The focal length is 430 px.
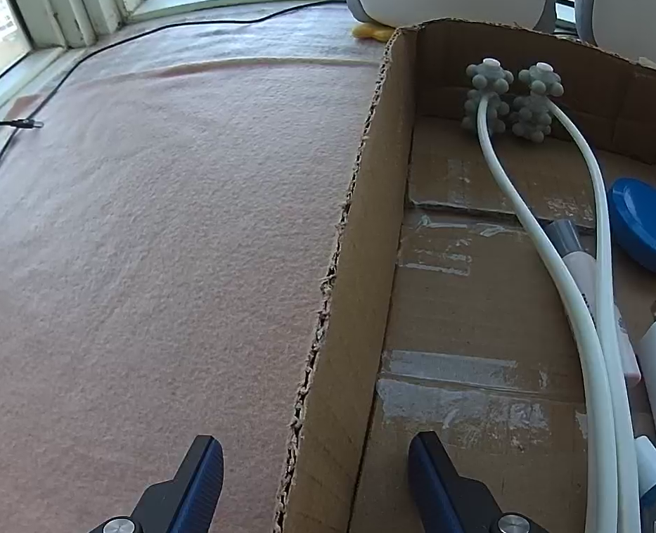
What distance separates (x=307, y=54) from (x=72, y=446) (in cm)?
31.0

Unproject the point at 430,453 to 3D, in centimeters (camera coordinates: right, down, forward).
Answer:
(2.6, 4.6, 10.0)

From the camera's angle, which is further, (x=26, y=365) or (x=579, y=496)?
(x=26, y=365)

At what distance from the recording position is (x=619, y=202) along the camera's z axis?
6.22 inches

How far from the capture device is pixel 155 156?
0.785 ft

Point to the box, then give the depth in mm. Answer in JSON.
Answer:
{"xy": [324, 357], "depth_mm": 85}

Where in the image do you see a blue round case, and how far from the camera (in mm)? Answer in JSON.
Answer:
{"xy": [649, 223], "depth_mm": 151}

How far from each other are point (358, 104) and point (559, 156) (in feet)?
0.40

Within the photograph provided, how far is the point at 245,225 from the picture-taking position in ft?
0.64

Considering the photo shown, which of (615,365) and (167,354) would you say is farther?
(167,354)

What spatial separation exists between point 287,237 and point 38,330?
0.12 m

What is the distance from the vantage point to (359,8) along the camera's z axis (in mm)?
330

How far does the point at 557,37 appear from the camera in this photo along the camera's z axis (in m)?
0.18

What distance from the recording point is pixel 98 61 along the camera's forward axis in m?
0.38

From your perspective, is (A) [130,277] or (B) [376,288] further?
(A) [130,277]

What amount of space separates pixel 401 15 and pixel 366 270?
0.930 ft

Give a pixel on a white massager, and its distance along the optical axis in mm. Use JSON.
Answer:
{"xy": [597, 404], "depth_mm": 103}

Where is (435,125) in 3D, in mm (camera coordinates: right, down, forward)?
(58, -78, 225)

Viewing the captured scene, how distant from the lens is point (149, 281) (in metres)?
0.18

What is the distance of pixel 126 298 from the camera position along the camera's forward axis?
174 mm
